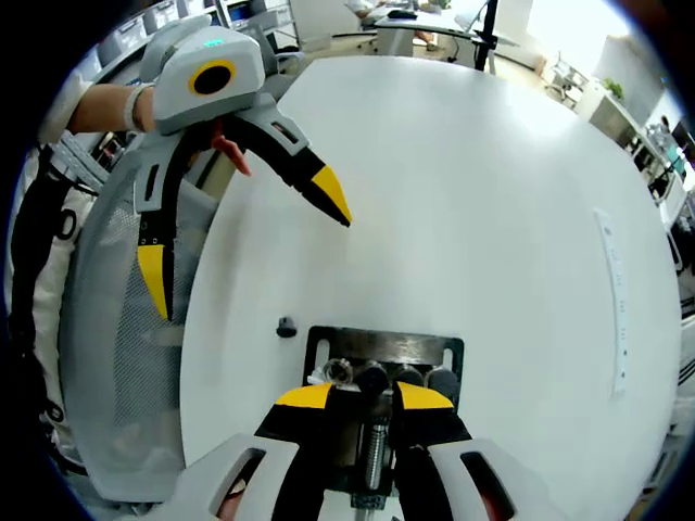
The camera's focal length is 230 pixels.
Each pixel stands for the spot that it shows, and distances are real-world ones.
The vector from the point at x=497, y=275 to the point at x=254, y=306 has a length of 23.9 cm.
Given the point at x=497, y=275 and the point at x=477, y=421, the farther one from the lens is the point at x=497, y=275.
From where the picture was taken, the point at x=198, y=291 is about 22.1 cm away.
Straight-line distance, the point at x=198, y=291 to the point at x=348, y=252: 18.0 cm.
From where the picture was taken, the point at x=354, y=203 is about 23.2 cm away.
Out of the point at x=373, y=176 and the point at x=254, y=306, the one further from the camera is the point at x=373, y=176.
The camera's distance to the point at x=348, y=252 comes out to 21.5 cm.
Measured in 3D, the distance from the point at x=477, y=421 to the point at x=354, y=203 is 24.5 cm.
